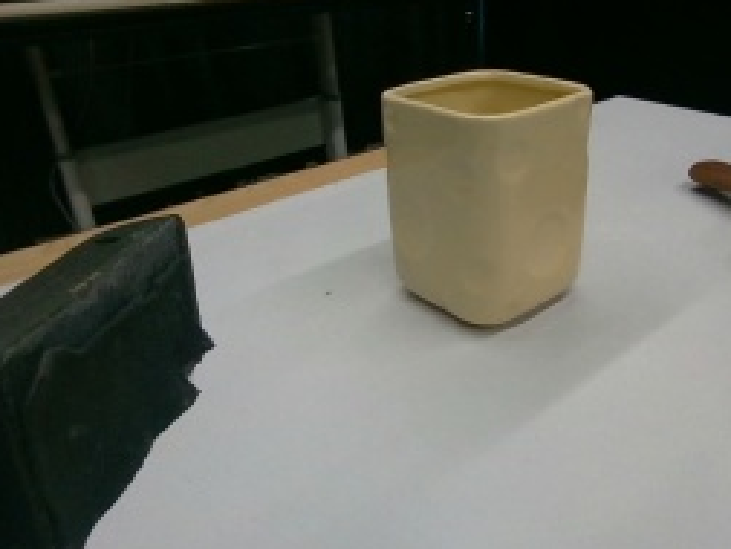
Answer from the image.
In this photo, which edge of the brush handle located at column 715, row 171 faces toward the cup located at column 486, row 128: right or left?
left
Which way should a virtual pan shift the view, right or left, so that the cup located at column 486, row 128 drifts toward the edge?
left
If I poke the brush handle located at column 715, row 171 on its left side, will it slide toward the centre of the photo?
no
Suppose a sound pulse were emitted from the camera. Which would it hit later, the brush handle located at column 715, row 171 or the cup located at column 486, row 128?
the brush handle
